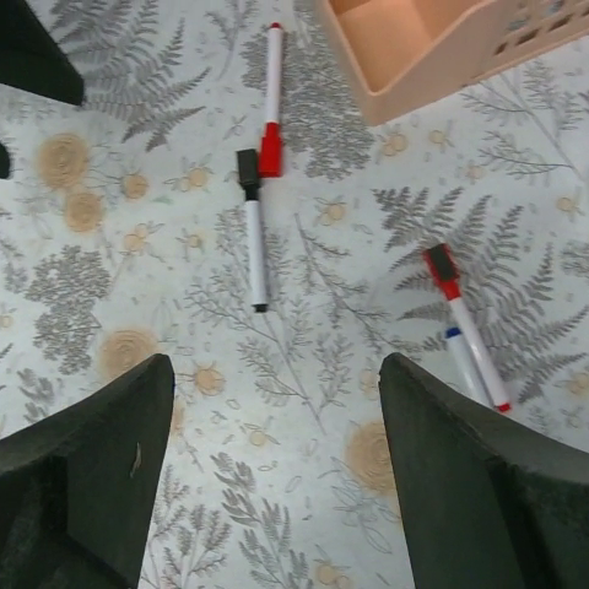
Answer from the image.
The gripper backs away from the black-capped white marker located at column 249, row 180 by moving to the right.
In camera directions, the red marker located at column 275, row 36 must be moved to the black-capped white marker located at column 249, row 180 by 1.6 cm left, 9.9 cm down and 1.3 cm back.
